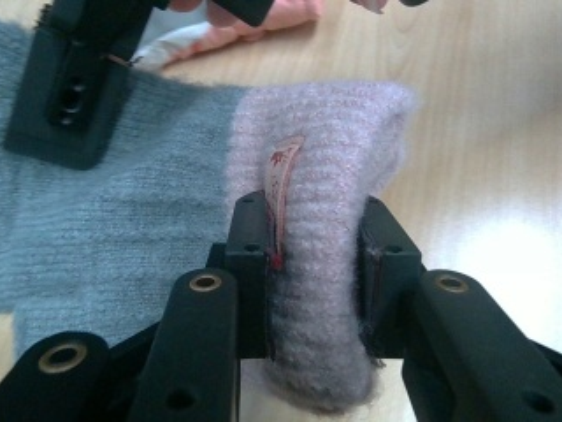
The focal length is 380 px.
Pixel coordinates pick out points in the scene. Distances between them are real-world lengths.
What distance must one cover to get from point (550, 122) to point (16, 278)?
28.4cm

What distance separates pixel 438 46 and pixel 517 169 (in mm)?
107

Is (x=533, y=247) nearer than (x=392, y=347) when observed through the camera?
No

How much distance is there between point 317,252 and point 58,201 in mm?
87

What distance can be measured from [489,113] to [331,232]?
211 mm

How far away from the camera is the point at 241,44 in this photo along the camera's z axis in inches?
12.16

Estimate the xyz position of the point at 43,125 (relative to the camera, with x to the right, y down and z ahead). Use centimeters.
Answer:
(-6.5, -2.3, 10.1)

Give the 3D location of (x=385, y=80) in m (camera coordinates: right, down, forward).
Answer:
(0.073, -0.092, 0.269)

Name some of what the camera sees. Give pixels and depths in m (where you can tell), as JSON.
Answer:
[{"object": "pink cuff", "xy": [327, 176]}, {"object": "grey knit glove", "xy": [72, 218], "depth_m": 0.119}]

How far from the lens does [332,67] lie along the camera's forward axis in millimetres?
282

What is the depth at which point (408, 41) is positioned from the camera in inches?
11.00

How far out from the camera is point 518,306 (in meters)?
0.198

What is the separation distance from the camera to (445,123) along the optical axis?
24.7cm

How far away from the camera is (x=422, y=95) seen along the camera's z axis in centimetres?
25.9

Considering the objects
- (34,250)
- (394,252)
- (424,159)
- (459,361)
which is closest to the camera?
(459,361)

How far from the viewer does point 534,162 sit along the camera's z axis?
0.744ft

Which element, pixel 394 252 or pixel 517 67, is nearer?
pixel 394 252

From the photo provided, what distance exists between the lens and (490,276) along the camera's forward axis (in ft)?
0.676
